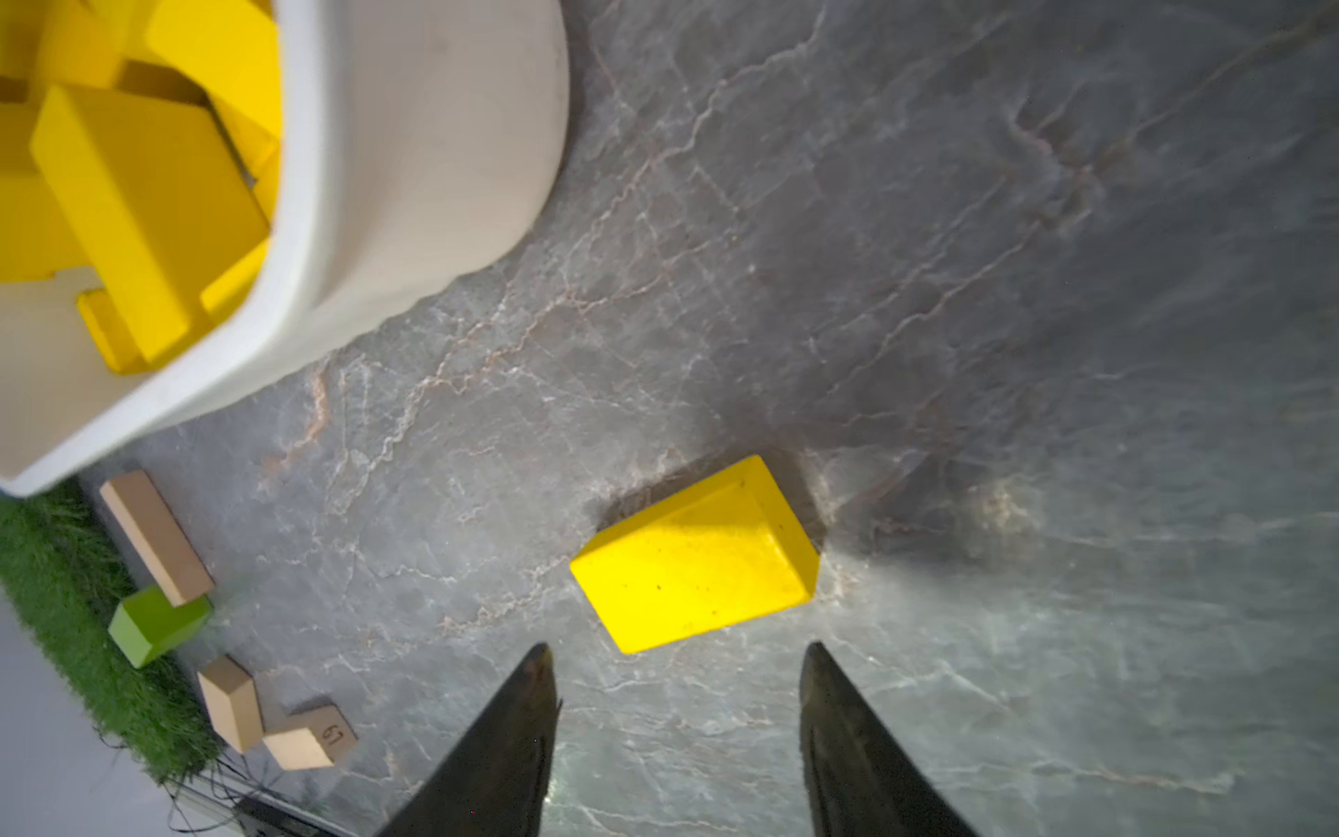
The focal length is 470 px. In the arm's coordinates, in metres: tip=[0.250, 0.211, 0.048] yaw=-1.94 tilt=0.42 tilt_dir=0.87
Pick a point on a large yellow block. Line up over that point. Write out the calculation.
Large yellow block: pixel (132, 158)
Going straight down, the gripper lands at: (710, 601)
Error right in the picture: about -0.150 m
Error up in the picture: about 0.095 m
Picture right, in the arm's axes = (cos(yaw), sin(yaw)) = (cos(-1.94), sin(-1.94)) = (-0.361, -0.933)
Picture up, in the arm's axes = (-sin(yaw), cos(yaw)) = (0.933, -0.361)
Move = error right * picture right + error up * picture up = -0.150 * (-0.361, -0.933) + 0.095 * (0.933, -0.361) = (0.143, 0.106) m
Target = tip + move = (0.250, 0.211) + (0.143, 0.106) = (0.393, 0.317) m
Distance to move = sqrt(0.143^2 + 0.106^2) = 0.178 m
Lined up already (within 0.02 m)? 0.178 >= 0.02, so no
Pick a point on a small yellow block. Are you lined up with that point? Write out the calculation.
Small yellow block: pixel (708, 562)
Going straight down, the gripper lands at: (710, 601)
Error right in the picture: about -0.001 m
Error up in the picture: about 0.010 m
Picture right, in the arm's axes = (cos(yaw), sin(yaw)) = (cos(-1.94), sin(-1.94)) = (-0.361, -0.933)
Picture up, in the arm's axes = (-sin(yaw), cos(yaw)) = (0.933, -0.361)
Move = error right * picture right + error up * picture up = -0.001 * (-0.361, -0.933) + 0.010 * (0.933, -0.361) = (0.010, -0.003) m
Target = tip + move = (0.250, 0.211) + (0.010, -0.003) = (0.260, 0.208) m
Distance to move = sqrt(0.010^2 + (-0.003)^2) = 0.010 m
Lined up (within 0.02 m)? 0.010 < 0.02, so yes
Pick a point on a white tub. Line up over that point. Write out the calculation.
White tub: pixel (425, 88)
Going straight down, the gripper lands at: (710, 601)
Error right in the picture: about -0.034 m
Error up in the picture: about 0.097 m
Picture right, in the arm's axes = (cos(yaw), sin(yaw)) = (cos(-1.94), sin(-1.94)) = (-0.361, -0.933)
Picture up, in the arm's axes = (-sin(yaw), cos(yaw)) = (0.933, -0.361)
Move = error right * picture right + error up * picture up = -0.034 * (-0.361, -0.933) + 0.097 * (0.933, -0.361) = (0.103, -0.003) m
Target = tip + move = (0.250, 0.211) + (0.103, -0.003) = (0.353, 0.208) m
Distance to move = sqrt(0.103^2 + (-0.003)^2) = 0.103 m
Lined up already (within 0.02 m)? 0.103 >= 0.02, so no
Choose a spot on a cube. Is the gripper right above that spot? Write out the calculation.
Cube: pixel (150, 626)
Going straight down, the gripper lands at: (710, 601)
Error right in the picture: about -0.328 m
Error up in the picture: about -0.118 m
Picture right, in the arm's axes = (cos(yaw), sin(yaw)) = (cos(-1.94), sin(-1.94)) = (-0.361, -0.933)
Picture up, in the arm's axes = (-sin(yaw), cos(yaw)) = (0.933, -0.361)
Move = error right * picture right + error up * picture up = -0.328 * (-0.361, -0.933) + (-0.118) * (0.933, -0.361) = (0.008, 0.349) m
Target = tip + move = (0.250, 0.211) + (0.008, 0.349) = (0.258, 0.560) m
Distance to move = sqrt(0.008^2 + 0.349^2) = 0.349 m
Lined up (within 0.02 m)? 0.349 >= 0.02, so no
